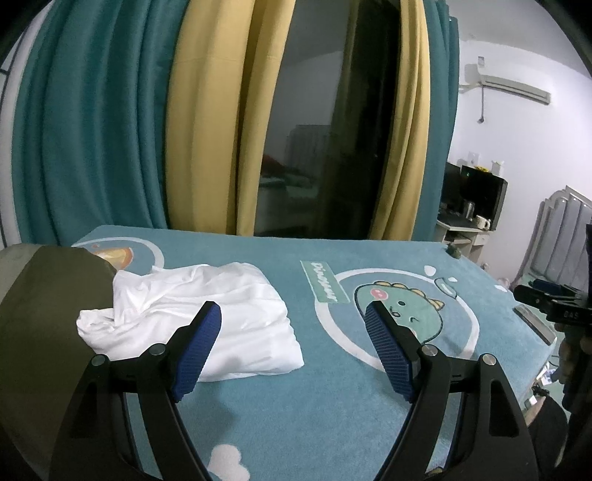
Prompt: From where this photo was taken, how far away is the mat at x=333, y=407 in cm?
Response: approximately 20.6 cm

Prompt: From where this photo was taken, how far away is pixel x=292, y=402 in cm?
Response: approximately 20.9 cm

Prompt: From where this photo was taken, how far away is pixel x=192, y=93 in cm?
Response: approximately 43.8 cm

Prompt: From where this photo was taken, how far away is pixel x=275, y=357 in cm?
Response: approximately 22.7 cm

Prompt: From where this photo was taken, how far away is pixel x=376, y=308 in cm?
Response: approximately 9.7 cm

